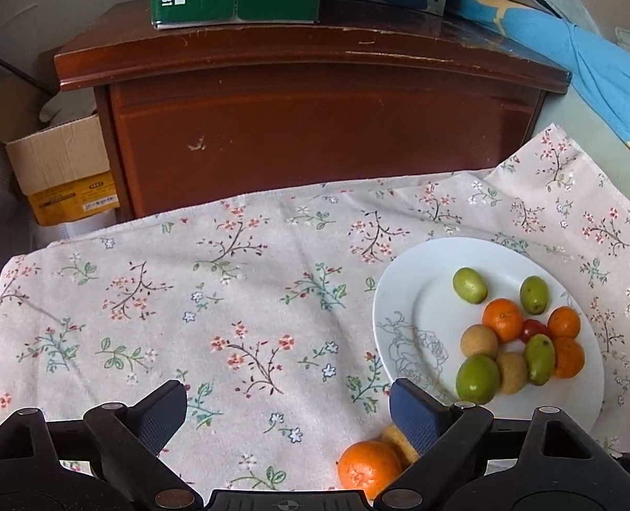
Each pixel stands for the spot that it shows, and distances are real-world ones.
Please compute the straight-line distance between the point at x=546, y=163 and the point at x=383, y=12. Best guess: 0.243 m.
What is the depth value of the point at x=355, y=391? It's roughly 0.237 m from the lens.
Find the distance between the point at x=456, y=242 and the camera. 0.333 m, roughly.
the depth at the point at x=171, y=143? The camera is 0.287 m from the point at x=171, y=143.
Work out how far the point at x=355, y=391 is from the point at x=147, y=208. The distance is about 0.233 m.
